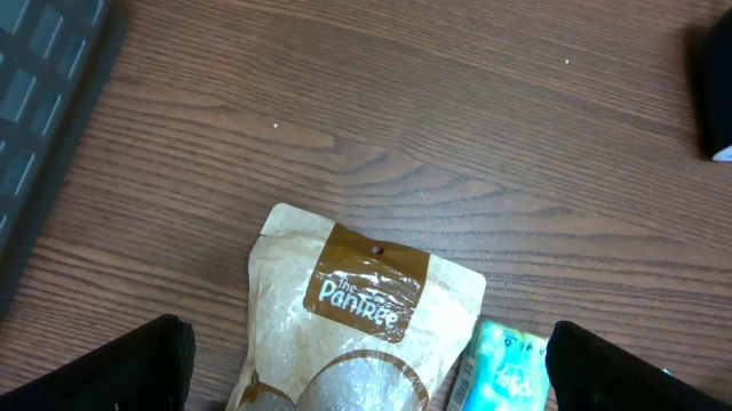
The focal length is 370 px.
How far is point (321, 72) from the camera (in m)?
0.282
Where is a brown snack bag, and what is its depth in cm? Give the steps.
Pixel: (364, 306)
Edge pixels: (249, 305), (448, 371)
Span in the image = √((448 - 249)² + (371 - 305)²) = 210 px
True span ≈ 13.5 cm
Depth = focal length × true span / span in the image = 370 × 13.5 / 210 = 23.8 cm
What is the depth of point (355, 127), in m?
0.277
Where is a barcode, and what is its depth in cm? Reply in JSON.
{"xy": [461, 389], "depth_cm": 23.8}
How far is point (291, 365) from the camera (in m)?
0.213
